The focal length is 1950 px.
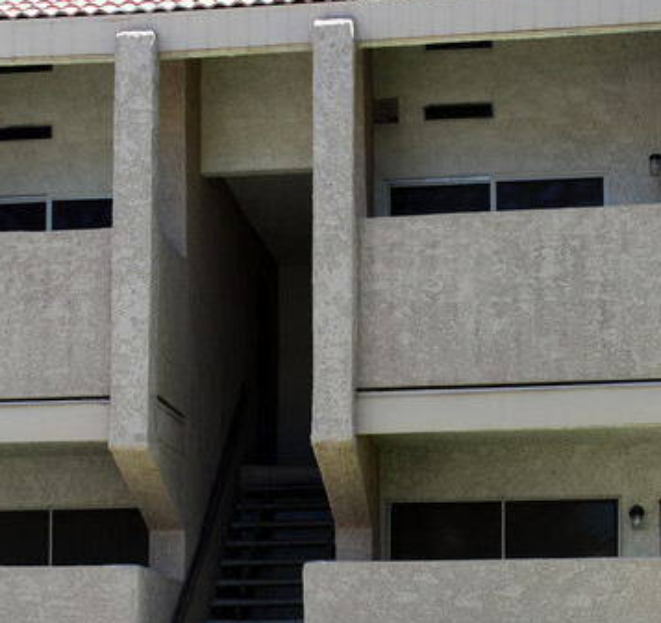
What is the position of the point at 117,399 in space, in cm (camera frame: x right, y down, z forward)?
(-185, 76, 1686)

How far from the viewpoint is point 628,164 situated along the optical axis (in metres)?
18.8

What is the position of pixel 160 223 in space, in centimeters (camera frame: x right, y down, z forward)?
(-157, -81, 1790)

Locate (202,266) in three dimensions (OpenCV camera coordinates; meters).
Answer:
(-1.28, -0.45, 19.45)

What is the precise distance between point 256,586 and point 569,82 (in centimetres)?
602

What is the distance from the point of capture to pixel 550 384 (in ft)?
55.1

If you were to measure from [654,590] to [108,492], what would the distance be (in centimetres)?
590

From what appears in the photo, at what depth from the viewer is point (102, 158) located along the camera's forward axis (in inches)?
767

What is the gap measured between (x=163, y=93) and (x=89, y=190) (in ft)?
5.16

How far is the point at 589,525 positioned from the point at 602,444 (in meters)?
0.80

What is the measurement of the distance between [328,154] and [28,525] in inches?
201

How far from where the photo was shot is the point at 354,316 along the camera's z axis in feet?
55.6

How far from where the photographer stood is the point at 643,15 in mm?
17038

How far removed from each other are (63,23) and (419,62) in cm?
367

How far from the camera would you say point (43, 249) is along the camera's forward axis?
1746 cm

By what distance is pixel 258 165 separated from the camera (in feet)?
62.6

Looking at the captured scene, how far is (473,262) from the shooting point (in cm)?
1704

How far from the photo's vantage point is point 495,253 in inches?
669
